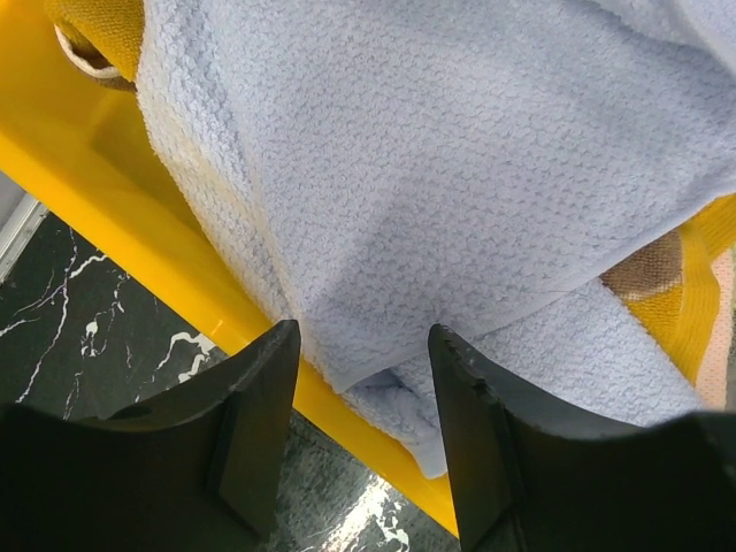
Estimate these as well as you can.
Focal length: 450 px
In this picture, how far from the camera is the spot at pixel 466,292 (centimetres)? approximately 14.7 cm
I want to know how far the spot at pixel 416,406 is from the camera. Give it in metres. approximately 0.161 m
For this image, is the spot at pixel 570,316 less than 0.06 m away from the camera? no
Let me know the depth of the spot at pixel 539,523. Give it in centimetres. approximately 6.3 cm
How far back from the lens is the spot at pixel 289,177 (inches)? approximately 6.1 in
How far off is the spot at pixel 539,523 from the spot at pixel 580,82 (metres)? approximately 0.145 m
